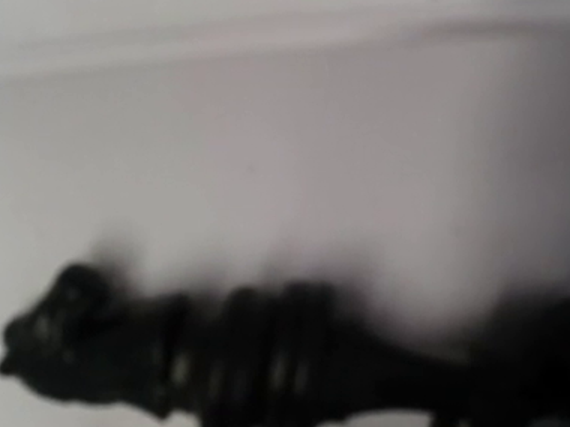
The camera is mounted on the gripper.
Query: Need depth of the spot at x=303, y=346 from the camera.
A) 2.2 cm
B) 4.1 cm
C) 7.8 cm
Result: C
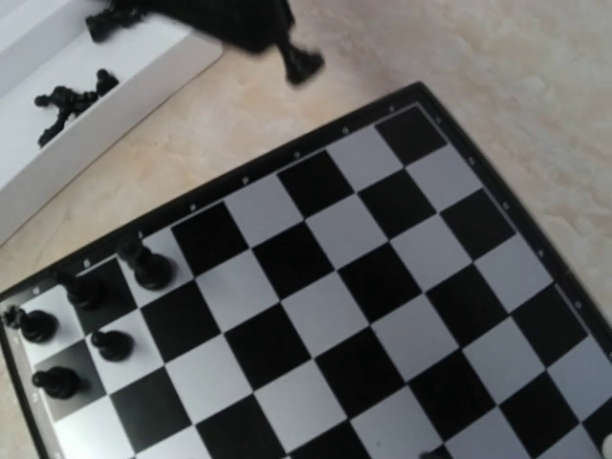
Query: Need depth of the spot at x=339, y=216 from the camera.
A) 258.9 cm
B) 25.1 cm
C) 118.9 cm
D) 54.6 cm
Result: B
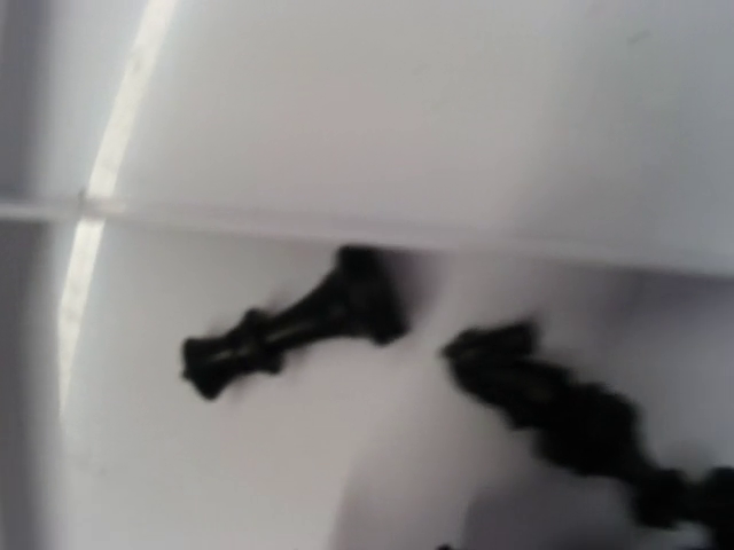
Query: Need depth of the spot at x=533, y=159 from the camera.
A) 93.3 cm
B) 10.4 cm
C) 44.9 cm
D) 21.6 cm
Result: B
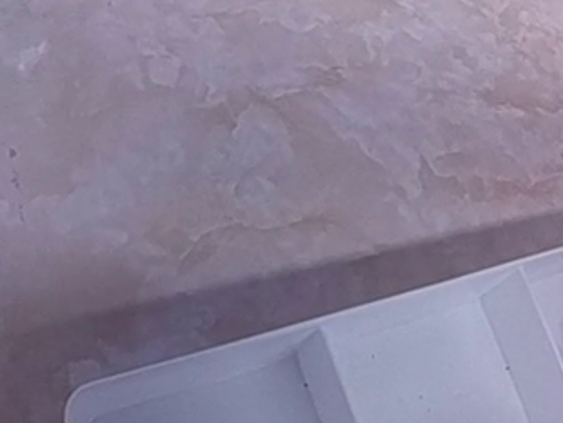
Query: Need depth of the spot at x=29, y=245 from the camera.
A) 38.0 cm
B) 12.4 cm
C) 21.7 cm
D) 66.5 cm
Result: C
